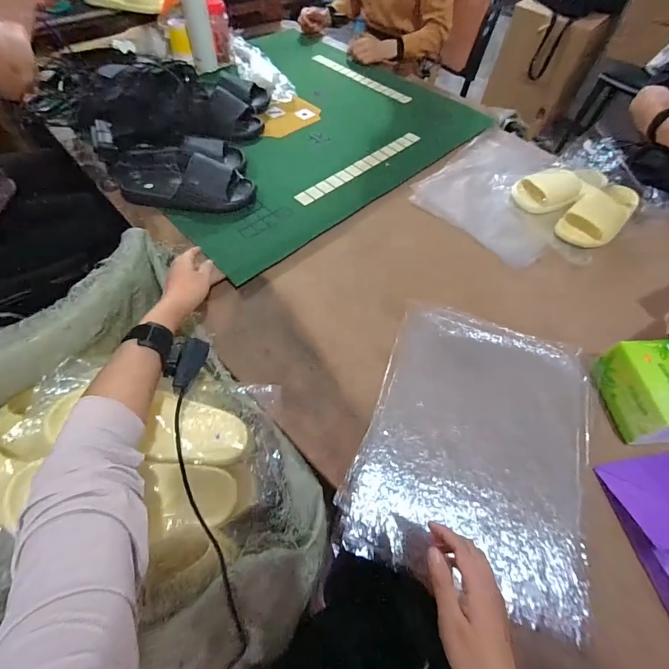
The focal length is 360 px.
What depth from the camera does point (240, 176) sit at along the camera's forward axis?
2.465ft

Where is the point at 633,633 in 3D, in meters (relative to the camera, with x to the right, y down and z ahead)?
(0.340, 0.340, 0.406)

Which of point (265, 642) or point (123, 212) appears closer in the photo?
point (265, 642)

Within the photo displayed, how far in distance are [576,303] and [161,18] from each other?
50.93 inches

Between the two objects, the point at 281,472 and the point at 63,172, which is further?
the point at 63,172

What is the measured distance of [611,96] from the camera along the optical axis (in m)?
1.636

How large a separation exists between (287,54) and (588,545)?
1.366m

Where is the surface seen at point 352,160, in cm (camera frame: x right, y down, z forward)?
(4.2, -40.8, 83.3)

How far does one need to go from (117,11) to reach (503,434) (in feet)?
4.680

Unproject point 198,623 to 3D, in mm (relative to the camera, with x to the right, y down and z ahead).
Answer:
(-148, 315, 389)

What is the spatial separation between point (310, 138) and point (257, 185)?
22.4cm

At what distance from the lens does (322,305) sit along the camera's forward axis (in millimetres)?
623

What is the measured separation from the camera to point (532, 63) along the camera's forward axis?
1.705 metres

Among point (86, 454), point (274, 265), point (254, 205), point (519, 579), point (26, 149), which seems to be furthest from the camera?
point (26, 149)

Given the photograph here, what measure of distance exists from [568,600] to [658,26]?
2136mm

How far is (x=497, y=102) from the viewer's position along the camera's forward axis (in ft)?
6.245

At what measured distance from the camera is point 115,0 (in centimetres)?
92.8

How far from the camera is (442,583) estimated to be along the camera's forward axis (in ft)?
1.056

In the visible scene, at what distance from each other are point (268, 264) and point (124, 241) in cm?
24.0

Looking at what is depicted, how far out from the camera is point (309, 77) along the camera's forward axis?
1.039 metres

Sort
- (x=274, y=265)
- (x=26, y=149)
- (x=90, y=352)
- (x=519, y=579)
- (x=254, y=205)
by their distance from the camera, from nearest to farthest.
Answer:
(x=519, y=579), (x=90, y=352), (x=274, y=265), (x=254, y=205), (x=26, y=149)

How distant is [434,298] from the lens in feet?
2.362

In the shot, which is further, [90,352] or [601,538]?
[90,352]
